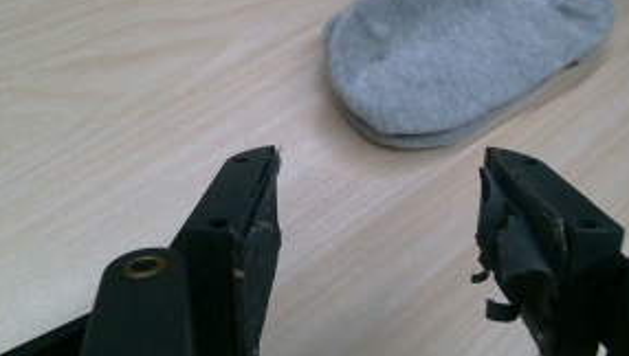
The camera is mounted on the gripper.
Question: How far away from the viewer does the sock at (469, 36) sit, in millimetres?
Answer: 211

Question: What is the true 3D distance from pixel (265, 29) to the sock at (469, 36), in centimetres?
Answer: 9.3

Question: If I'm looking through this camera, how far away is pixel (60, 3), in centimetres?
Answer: 20.8

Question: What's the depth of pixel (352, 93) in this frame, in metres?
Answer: 0.182

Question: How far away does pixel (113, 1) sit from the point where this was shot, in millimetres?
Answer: 212

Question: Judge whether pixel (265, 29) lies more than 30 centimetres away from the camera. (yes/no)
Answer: No

